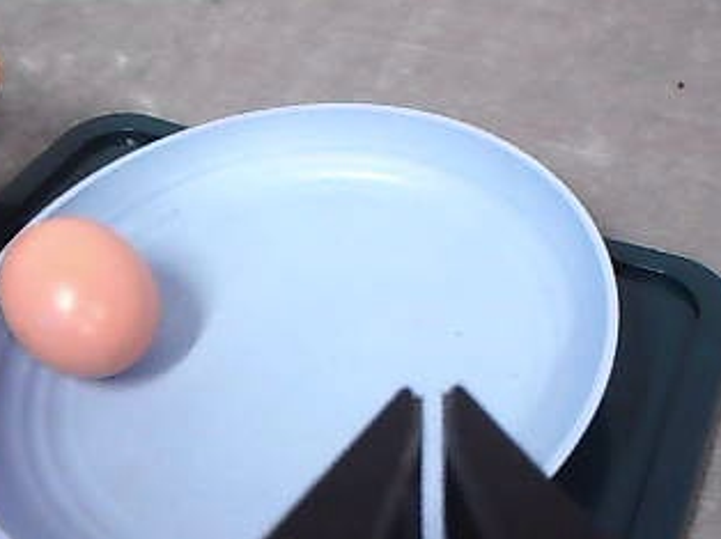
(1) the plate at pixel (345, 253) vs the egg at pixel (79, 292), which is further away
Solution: The plate
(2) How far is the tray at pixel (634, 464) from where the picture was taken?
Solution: About 29.7 centimetres
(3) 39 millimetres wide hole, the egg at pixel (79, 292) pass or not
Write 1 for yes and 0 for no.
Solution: 0
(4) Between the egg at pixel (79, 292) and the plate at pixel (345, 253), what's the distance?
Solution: About 9.1 centimetres
